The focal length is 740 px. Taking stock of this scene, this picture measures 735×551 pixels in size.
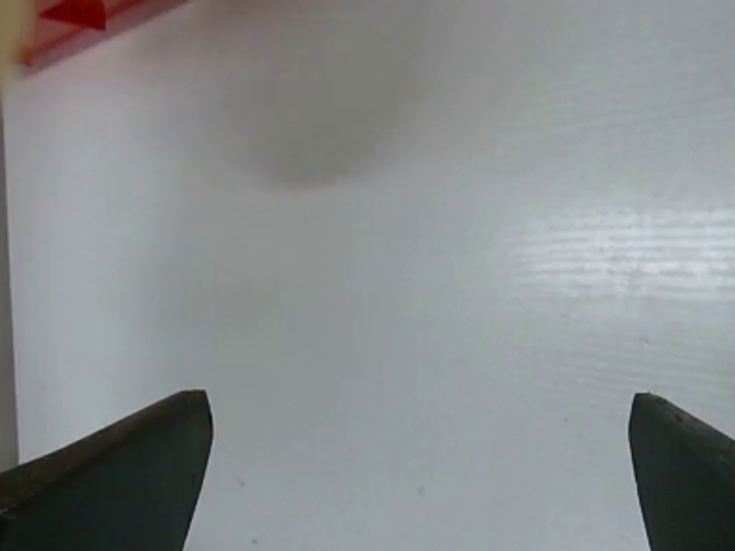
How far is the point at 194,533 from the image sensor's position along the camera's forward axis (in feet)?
1.783

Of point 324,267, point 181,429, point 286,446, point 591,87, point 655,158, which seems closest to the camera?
point 181,429

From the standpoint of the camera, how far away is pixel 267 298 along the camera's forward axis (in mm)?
473

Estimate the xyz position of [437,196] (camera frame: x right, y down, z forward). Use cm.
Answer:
(3.5, -3.9, 37.1)

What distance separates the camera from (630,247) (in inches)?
11.64

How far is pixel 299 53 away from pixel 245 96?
5.7 cm

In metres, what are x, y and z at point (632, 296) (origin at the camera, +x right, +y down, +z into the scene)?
(0.109, 0.008, 0.295)

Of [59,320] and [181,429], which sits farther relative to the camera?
[59,320]

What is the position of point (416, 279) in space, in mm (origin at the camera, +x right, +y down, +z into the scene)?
(26, 2, 382)

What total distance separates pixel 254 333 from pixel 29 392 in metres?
0.388

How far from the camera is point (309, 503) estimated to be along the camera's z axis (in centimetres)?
44.8

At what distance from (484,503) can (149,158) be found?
0.370 meters

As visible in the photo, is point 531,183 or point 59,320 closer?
point 531,183

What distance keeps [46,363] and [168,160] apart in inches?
11.31

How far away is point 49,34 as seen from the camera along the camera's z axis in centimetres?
63.5

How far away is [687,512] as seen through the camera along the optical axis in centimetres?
10.7

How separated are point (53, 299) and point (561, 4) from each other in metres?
0.554

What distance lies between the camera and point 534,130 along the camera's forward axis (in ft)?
1.081

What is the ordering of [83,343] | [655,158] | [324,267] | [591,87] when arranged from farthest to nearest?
[83,343] > [324,267] > [591,87] > [655,158]

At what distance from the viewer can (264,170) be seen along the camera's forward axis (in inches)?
18.65

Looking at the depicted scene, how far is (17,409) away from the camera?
2.570ft

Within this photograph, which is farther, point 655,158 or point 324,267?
point 324,267

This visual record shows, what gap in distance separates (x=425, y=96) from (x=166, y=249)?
0.264 meters
